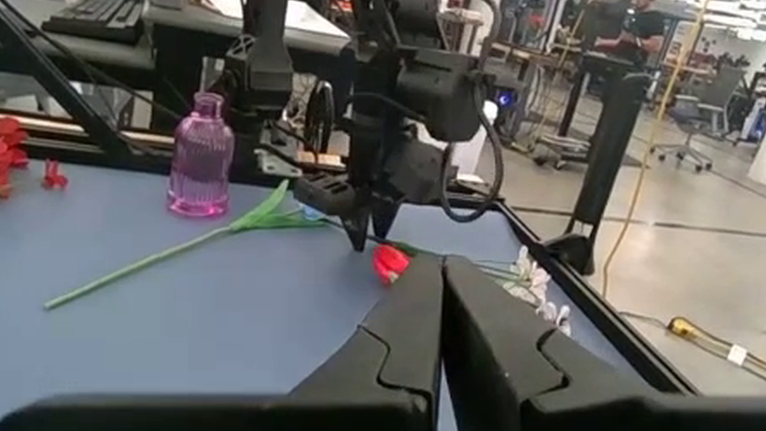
[request] To hold on to the stem at [183, 247] with a single half-width crop, which side should I cut away, right or left?
[reply] right
[request] Splitting the image down the middle and listing items per half, on which half's list, left or right, does the purple vase at [202, 135] not appear?
[reply] right
